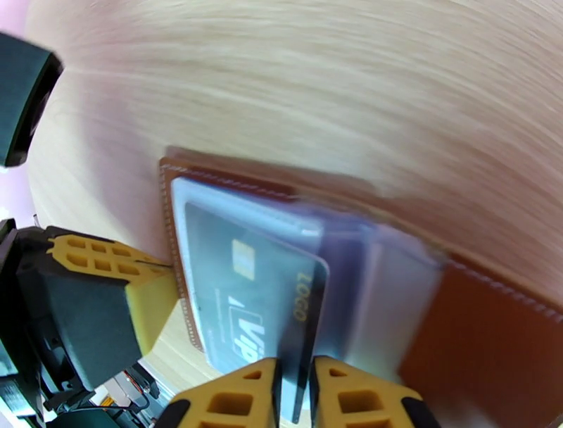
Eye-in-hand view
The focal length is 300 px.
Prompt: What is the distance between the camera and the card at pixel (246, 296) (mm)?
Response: 91

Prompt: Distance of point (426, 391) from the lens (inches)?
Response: 3.4

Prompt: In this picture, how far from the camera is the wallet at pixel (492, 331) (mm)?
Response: 66

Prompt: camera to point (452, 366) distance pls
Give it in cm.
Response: 7.8

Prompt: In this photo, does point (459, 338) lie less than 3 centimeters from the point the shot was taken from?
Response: No

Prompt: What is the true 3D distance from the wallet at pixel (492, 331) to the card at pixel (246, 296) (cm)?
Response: 7.8

